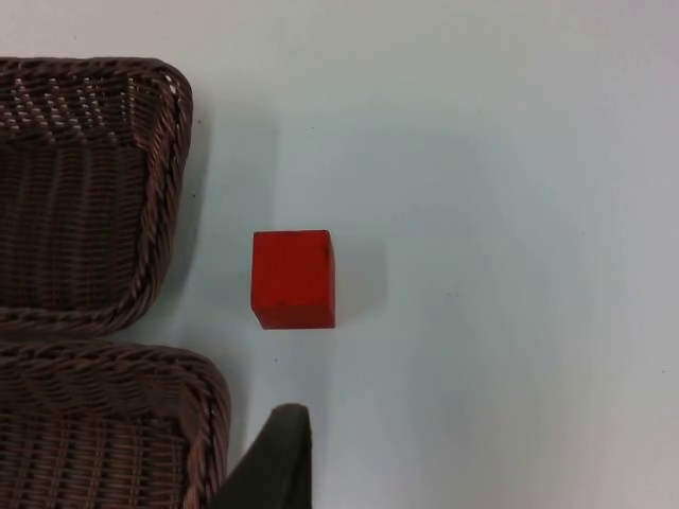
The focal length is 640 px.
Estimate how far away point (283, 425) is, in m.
0.104
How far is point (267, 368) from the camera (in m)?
0.420
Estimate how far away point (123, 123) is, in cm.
46.4
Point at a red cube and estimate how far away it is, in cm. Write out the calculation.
Pixel: (294, 278)
Endpoints: (292, 231), (292, 329)
Apparent size = 329 - 231 = 98 px
Physical size: about 6.5 cm
Depth = focal length * physical size / apparent size = 640 * 6.5 / 98 = 42.4 cm
